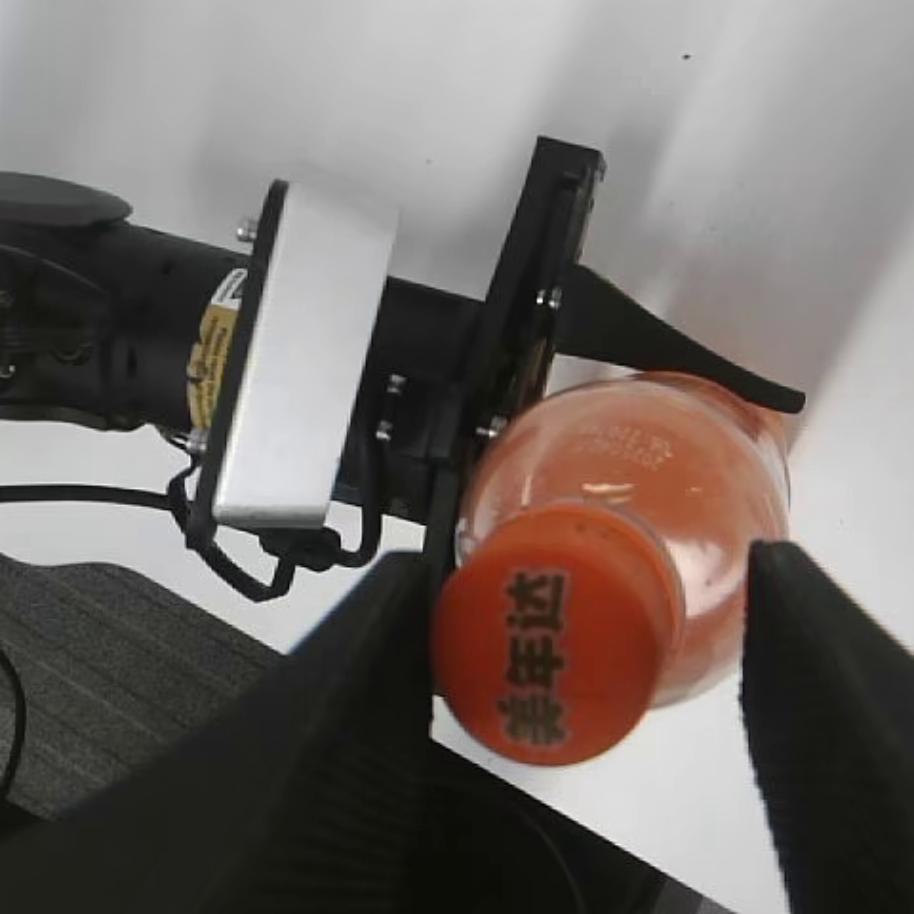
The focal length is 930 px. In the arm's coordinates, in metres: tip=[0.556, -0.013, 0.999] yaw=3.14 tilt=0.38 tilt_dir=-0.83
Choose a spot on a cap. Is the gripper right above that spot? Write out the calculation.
Cap: at (558, 650)
Spot straight below the gripper: (589, 617)
Gap right in the image ≈ -0.001 m
Gap up in the image ≈ 0.000 m
Image right, in the arm's axes = (cos(yaw), sin(yaw)) = (cos(3.14), sin(3.14)) = (-1.000, 0.002)
Image up, in the arm's axes = (-sin(yaw), cos(yaw)) = (-0.002, -1.000)
Move = gap right × image right + gap up × image up = -0.001 × (-1.000, 0.002) + 0.000 × (-0.002, -1.000) = (0.001, 0.000) m
Goal = tip + move = (0.556, -0.013) + (0.001, 0.000) = (0.557, -0.013) m
Distance to move = √(0.001² + 0.000²) = 0.001 m
Lined up (within 0.02 m)? 0.001 < 0.02, so yes
